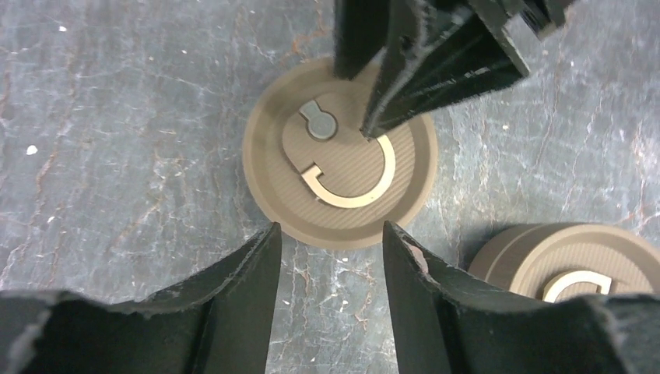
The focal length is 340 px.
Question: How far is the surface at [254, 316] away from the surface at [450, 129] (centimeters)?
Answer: Roughly 22.1 cm.

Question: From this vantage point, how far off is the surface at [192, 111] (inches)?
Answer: Roughly 10.2 in.

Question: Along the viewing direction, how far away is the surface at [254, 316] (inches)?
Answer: Roughly 3.8 in.

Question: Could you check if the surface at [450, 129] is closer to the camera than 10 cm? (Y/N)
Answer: N.

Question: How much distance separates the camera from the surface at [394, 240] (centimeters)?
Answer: Roughly 11.7 cm.

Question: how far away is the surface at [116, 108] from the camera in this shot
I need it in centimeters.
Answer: Roughly 25.8 cm.

